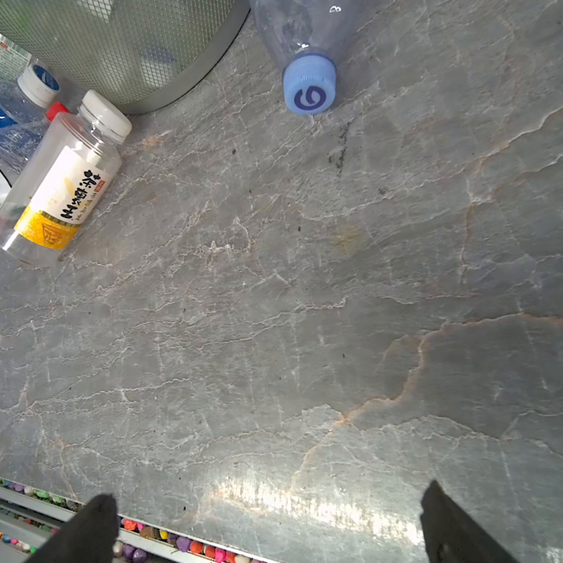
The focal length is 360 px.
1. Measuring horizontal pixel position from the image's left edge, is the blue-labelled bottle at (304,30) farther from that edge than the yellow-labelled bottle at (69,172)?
Yes.
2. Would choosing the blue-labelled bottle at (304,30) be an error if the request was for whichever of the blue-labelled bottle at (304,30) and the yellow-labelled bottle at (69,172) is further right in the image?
No.
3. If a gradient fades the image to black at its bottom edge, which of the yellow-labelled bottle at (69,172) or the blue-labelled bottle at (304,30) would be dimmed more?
The yellow-labelled bottle.
